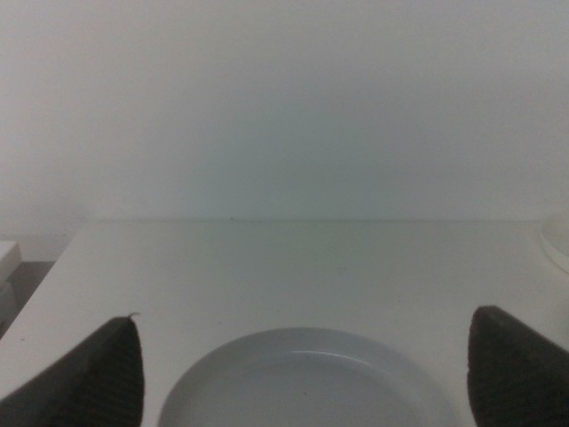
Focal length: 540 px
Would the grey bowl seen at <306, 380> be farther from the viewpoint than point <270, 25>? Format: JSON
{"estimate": false}
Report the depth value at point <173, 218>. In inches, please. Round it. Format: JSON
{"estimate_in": 26}
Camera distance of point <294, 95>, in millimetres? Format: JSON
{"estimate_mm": 597}
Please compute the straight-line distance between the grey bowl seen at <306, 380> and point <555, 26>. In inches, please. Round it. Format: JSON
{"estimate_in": 18}
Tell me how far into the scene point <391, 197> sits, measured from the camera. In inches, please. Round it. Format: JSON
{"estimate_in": 26}
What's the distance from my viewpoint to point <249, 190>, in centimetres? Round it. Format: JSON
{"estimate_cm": 64}
